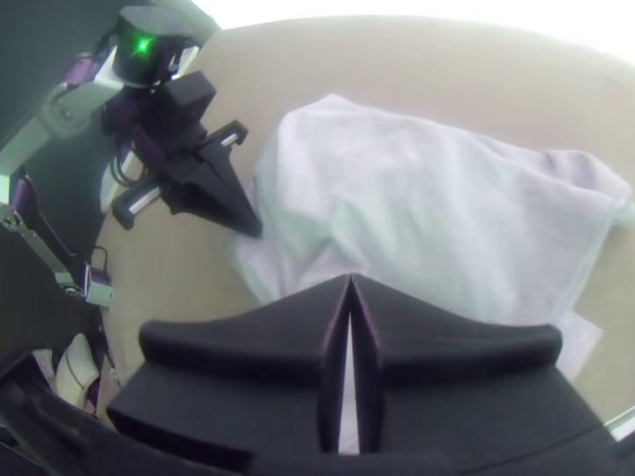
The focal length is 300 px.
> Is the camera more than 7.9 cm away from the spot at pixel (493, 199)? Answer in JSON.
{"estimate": true}
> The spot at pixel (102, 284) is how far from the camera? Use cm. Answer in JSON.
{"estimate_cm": 54}
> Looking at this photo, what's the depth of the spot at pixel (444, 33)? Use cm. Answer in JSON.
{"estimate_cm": 24}
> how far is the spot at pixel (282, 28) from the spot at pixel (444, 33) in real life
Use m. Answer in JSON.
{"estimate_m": 0.31}
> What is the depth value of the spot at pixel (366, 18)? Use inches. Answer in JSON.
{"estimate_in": 13}
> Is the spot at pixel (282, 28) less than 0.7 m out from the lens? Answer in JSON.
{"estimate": true}
